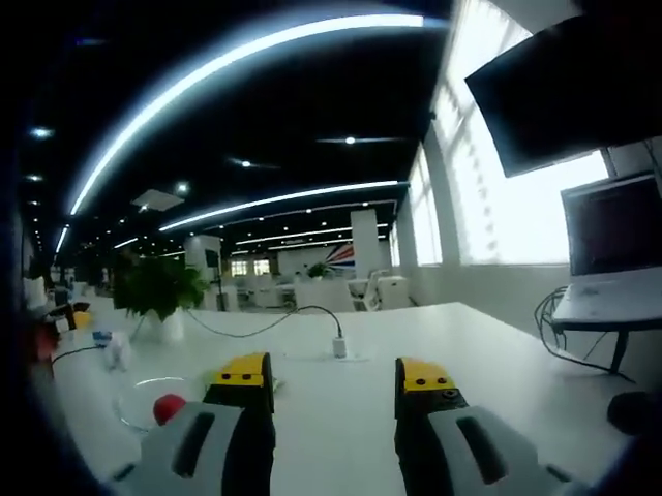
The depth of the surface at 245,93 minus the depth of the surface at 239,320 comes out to 2.8 ft.
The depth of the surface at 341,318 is 3.2 ft.
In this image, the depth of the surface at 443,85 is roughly 5.2 ft.
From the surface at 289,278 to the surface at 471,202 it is 13.6 ft.
